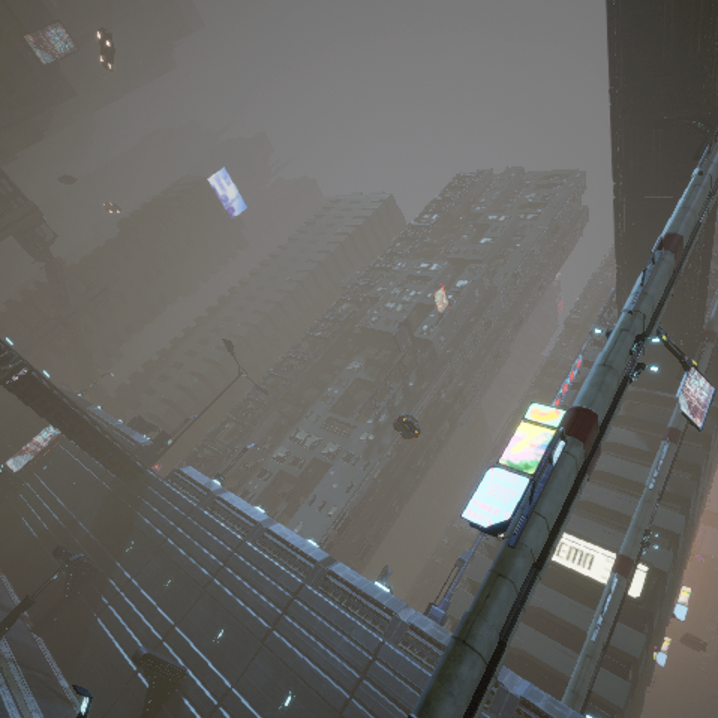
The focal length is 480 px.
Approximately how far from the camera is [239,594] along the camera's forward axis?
28477 millimetres

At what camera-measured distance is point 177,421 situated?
7411 cm

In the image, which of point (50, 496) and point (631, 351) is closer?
point (631, 351)

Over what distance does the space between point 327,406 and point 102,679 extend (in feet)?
117

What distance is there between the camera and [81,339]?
262 ft

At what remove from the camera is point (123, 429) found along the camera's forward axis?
47.5m

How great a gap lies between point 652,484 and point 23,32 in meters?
106

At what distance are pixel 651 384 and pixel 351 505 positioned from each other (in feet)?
98.5

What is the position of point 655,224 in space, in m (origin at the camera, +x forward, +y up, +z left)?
(30.66, 8.72, -19.40)

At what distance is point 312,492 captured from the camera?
166 feet

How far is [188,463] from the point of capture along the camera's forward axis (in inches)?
2283

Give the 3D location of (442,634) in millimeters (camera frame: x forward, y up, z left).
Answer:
(23237, -13763, -4217)

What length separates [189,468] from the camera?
4006cm

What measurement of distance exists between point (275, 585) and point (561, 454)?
70.0 feet

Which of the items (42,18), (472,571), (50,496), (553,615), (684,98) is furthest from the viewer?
(42,18)

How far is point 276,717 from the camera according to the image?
2294 cm

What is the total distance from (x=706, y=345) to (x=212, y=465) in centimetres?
4905

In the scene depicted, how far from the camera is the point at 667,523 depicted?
32627mm

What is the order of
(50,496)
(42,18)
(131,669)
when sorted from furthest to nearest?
(42,18) > (50,496) > (131,669)

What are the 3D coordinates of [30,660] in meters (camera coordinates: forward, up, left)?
(28.12, -17.50, 18.90)

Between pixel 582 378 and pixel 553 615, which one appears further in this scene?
pixel 582 378

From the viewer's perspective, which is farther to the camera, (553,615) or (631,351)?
(553,615)

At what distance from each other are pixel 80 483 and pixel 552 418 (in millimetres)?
42688
